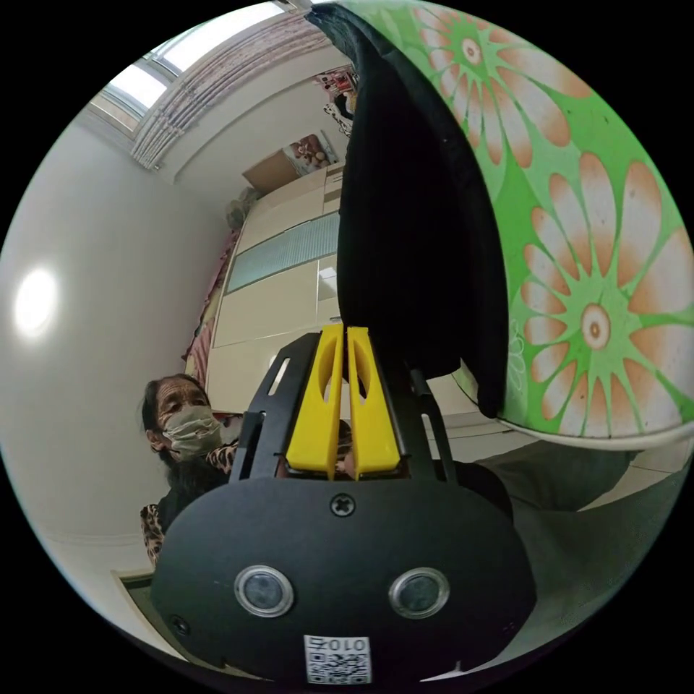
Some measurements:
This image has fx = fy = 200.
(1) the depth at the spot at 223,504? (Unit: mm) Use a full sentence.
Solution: Along the camera's viewing axis, the spot at 223,504 is 42 mm out.
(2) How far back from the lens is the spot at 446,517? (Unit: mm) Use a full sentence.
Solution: The camera sees the spot at 446,517 at a depth of 40 mm.
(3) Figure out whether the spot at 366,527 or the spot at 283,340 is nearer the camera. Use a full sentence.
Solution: The spot at 283,340 and the spot at 366,527 differ in depth, and the closer of them is the spot at 366,527.
